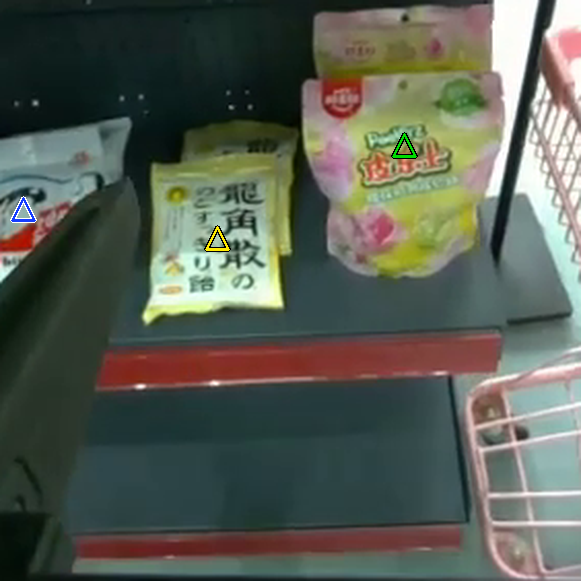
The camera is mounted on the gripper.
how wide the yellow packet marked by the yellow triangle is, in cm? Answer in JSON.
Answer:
{"value_cm": 12.2}
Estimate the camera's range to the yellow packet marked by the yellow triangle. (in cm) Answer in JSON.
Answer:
{"value_cm": 67.1}
